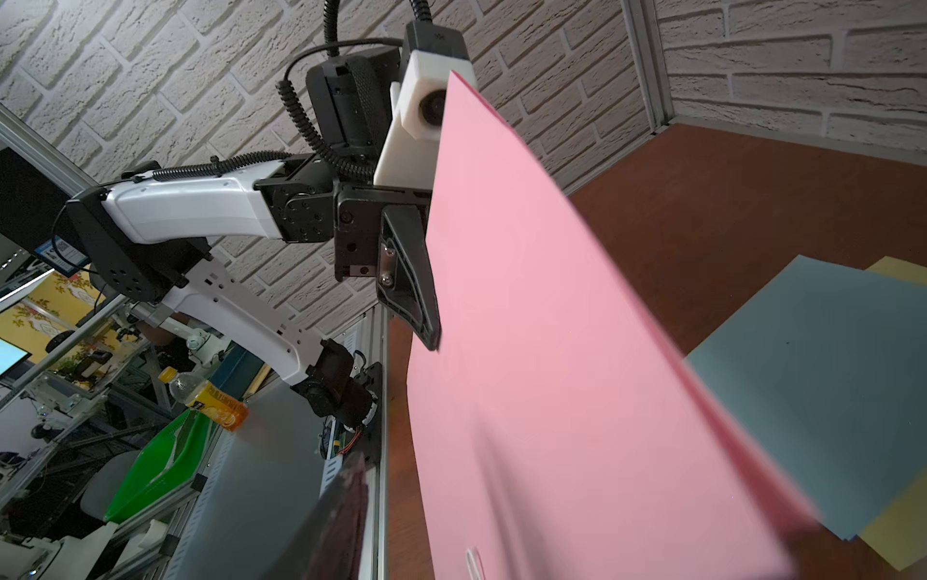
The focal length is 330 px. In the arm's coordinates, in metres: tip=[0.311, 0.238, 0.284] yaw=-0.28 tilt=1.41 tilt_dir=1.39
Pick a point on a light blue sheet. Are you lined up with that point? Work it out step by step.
Light blue sheet: at (812, 363)
Spot straight below the gripper: (483, 499)
Gap right in the image ≈ 0.204 m
Gap up in the image ≈ 0.144 m
Image right, in the arm's axes = (cos(yaw), sin(yaw)) = (cos(-0.28), sin(-0.28)) = (0.961, -0.276)
Image up, in the arm's axes = (-sin(yaw), cos(yaw)) = (0.276, 0.961)
Move = gap right × image right + gap up × image up = 0.204 × (0.961, -0.276) + 0.144 × (0.276, 0.961) = (0.236, 0.082) m
Goal = tip + move = (0.311, 0.238) + (0.236, 0.082) = (0.547, 0.320) m
Distance to move = √(0.236² + 0.082²) = 0.250 m
Lined up (within 0.02 m)? 0.250 ≥ 0.02, so no
